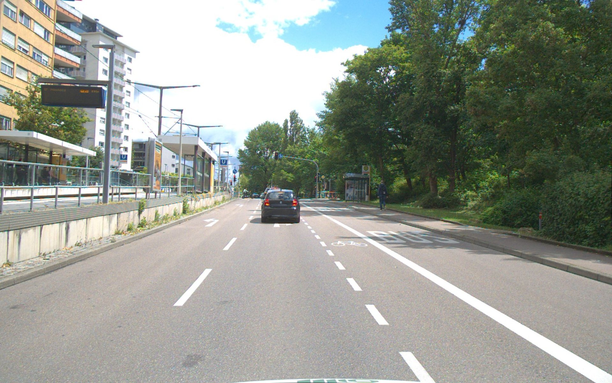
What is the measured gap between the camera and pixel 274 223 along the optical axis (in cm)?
2235

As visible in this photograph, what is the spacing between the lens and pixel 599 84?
1425 cm

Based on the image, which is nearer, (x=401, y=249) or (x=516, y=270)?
(x=516, y=270)

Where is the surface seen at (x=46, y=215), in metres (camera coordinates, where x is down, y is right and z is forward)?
(0.52, -5.22, 10.15)

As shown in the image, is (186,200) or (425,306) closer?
(425,306)

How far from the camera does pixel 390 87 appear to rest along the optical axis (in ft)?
148

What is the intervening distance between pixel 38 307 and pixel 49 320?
0.84 metres

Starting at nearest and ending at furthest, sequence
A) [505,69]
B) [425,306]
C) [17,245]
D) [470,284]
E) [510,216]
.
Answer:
[425,306] → [470,284] → [17,245] → [505,69] → [510,216]

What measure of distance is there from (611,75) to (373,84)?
105 ft

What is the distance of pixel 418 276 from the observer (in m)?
9.03

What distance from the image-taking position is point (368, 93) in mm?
46170

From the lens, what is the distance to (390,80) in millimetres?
45787

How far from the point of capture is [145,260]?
10595mm

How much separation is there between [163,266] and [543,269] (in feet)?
24.3

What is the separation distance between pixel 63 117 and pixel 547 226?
48.9 metres

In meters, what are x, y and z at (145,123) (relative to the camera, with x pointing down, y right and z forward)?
(-5.38, -14.55, 45.22)

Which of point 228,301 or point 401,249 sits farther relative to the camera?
point 401,249

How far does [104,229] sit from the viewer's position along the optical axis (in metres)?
13.6

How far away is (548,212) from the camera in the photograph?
48.8 ft

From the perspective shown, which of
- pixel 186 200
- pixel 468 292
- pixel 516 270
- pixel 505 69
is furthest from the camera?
pixel 186 200

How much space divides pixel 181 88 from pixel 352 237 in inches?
1329

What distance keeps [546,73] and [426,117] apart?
16.9 m

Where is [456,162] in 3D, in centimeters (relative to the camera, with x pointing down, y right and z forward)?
(-192, 1120, 3965)
